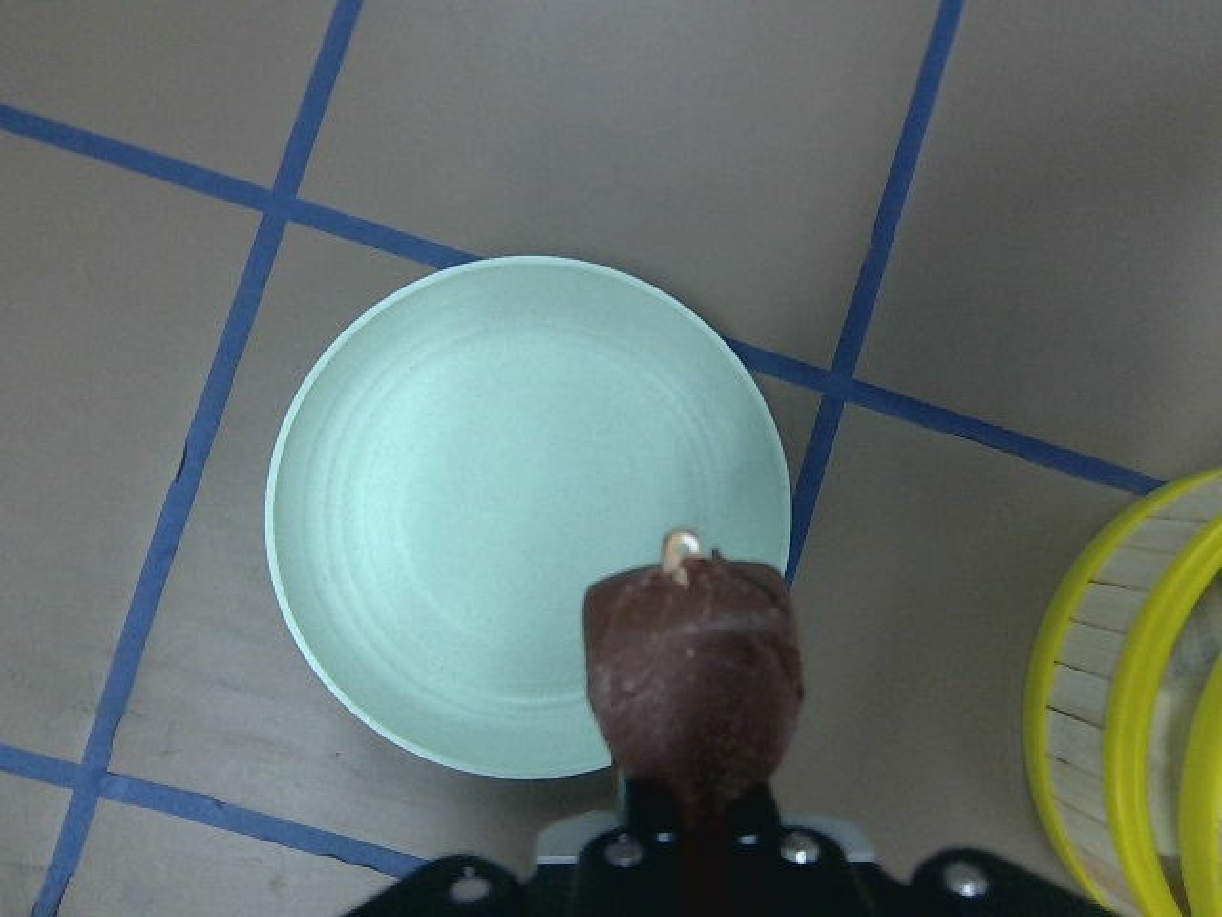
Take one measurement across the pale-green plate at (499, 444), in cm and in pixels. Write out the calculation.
Actual span ≈ 19.8 cm
Edge pixels: (341, 700), (685, 308)
Apparent span = sqrt((685 - 341)^2 + (700 - 308)^2) = 522 px
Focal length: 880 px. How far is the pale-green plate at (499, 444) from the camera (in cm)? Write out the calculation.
Depth = focal length * actual span / apparent span = 880 * 19.8 / 522 = 33.4 cm
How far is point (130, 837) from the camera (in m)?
0.35
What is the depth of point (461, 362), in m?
0.35
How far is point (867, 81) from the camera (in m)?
0.38
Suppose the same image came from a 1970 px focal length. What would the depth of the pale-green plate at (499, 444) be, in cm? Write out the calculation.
Depth = focal length * actual span / apparent span = 1970 * 19.8 / 522 = 74.7 cm
